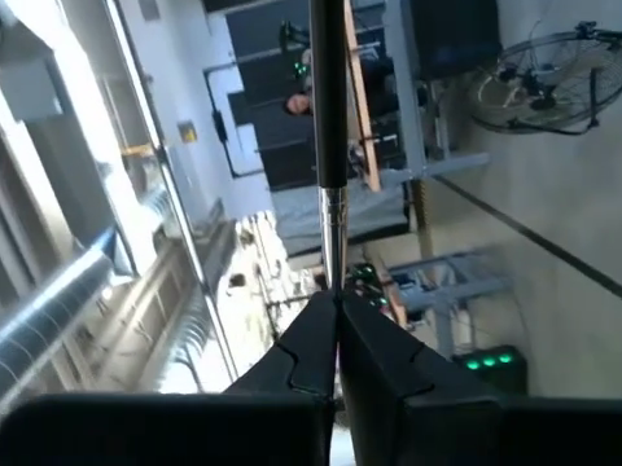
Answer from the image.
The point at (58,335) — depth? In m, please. 2.016
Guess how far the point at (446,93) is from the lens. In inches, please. 115.0
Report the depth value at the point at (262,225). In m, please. 4.876
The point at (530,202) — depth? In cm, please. 253.1
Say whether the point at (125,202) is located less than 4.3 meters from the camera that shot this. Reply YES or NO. YES
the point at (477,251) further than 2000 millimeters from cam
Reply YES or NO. YES
